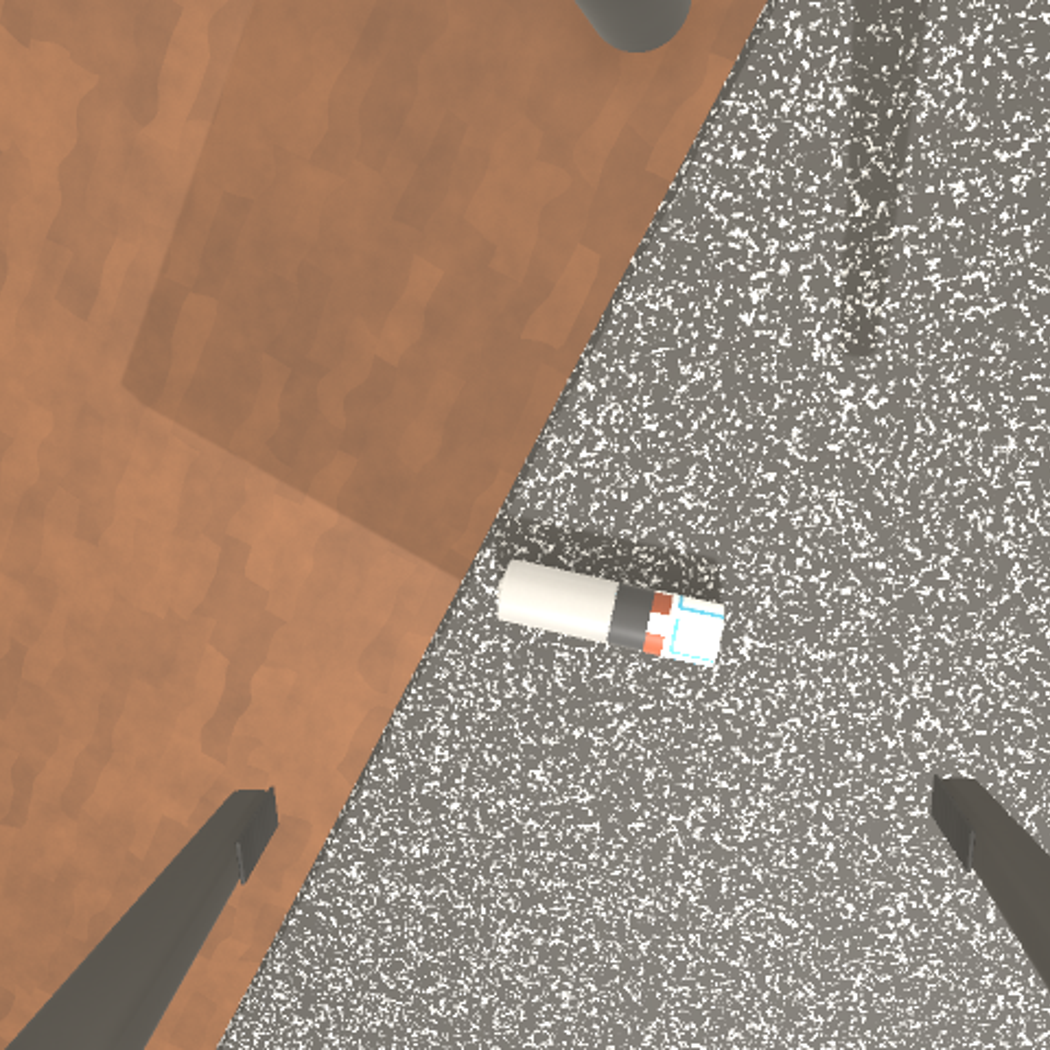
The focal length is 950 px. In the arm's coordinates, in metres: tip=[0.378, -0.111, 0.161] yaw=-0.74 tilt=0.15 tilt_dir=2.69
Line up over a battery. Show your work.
Battery: at (611, 613)
Spot straight below the gripper: (638, 642)
Gap right in the picture ≈ -0.006 m
Gap up in the picture ≈ 0.007 m
Picture right, in the arm's axes = (cos(yaw), sin(yaw)) = (cos(-0.74), sin(-0.74)) = (0.738, -0.674)
Picture up, in the arm's axes = (-sin(yaw), cos(yaw)) = (0.674, 0.738)
Move = gap right · picture right + gap up · picture up = -0.006 · (0.738, -0.674) + 0.007 · (0.674, 0.738) = (0.000, 0.009) m
Goal = tip + move = (0.378, -0.111) + (0.000, 0.009) = (0.378, -0.102) m
Distance to move = √(0.000² + 0.009²) = 0.009 m
Lined up before moving (within 0.02 m)? 0.009 < 0.02, so yes
